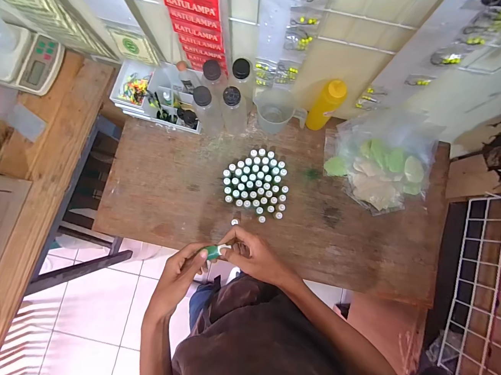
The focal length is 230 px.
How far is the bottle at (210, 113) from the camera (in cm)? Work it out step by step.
Endpoints: (199, 86), (216, 135)
Actual size ≈ 13.9 cm
Apparent size = √((216 - 199)² + (135 - 86)²) = 52 px
Distance = focal length × actual size / apparent size = 230 × 13.9 / 52 = 61.5 cm
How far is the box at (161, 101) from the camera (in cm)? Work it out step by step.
Endpoints: (109, 96), (200, 124)
Actual size ≈ 27.6 cm
Apparent size = √((200 - 109)² + (124 - 96)²) = 95 px
Distance = focal length × actual size / apparent size = 230 × 27.6 / 95 = 66.8 cm
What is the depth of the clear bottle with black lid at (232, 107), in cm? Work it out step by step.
Endpoints: (233, 86), (233, 134)
Actual size ≈ 13.0 cm
Apparent size = 134 - 86 = 48 px
Distance = focal length × actual size / apparent size = 230 × 13.0 / 48 = 62.3 cm
